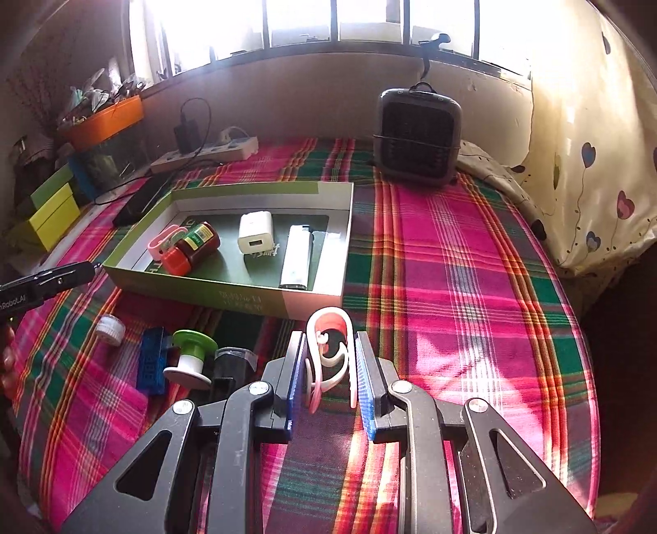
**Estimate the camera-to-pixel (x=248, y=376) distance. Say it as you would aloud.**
fourteen centimetres

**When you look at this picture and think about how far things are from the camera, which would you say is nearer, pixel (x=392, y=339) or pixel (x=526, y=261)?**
pixel (x=392, y=339)

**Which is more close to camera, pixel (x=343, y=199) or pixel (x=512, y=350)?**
pixel (x=512, y=350)

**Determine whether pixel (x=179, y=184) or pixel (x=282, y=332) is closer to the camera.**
pixel (x=282, y=332)

